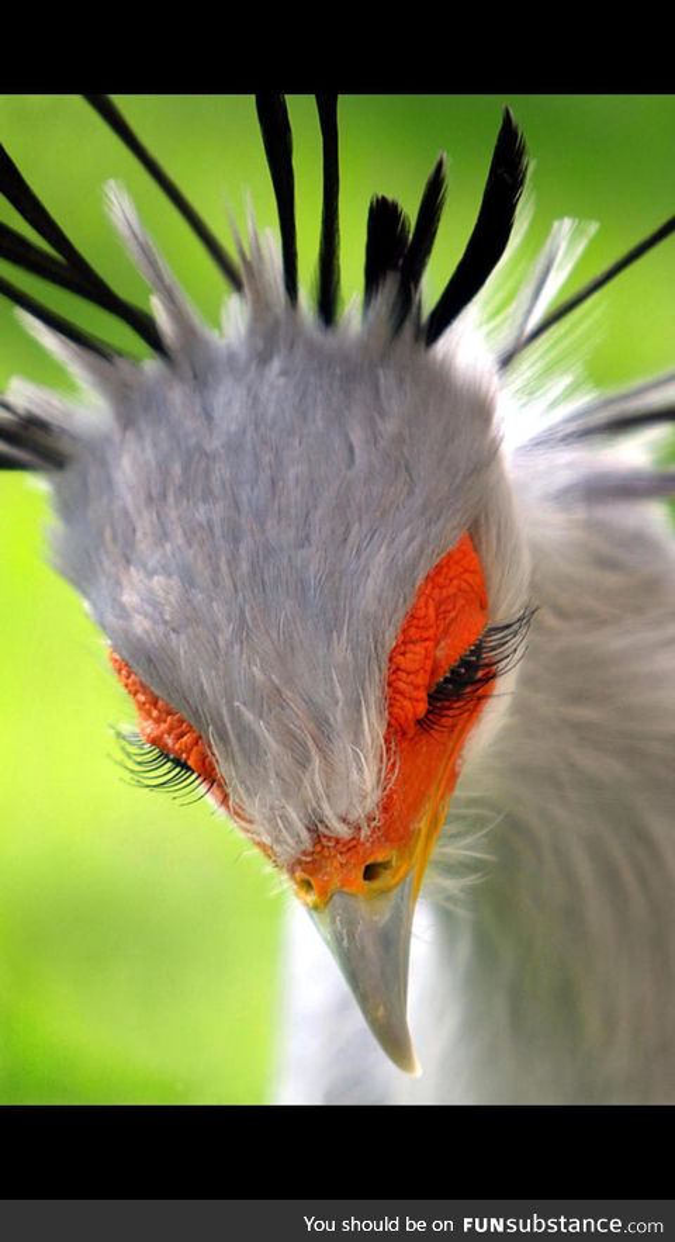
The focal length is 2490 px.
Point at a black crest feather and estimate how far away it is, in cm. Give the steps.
Pixel: (485, 229)
Endpoints: (432, 342), (519, 131)
Apparent size = √((519 − 432)² + (342 − 131)²) = 228 px
Physical size ≈ 3.5 cm
Distance from the camera = focal length × physical size ÷ apparent size = 2490 × 3.5 ÷ 228 = 38.2 cm
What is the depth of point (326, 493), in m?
0.36
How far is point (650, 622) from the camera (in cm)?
41.0
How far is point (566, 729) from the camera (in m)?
0.41
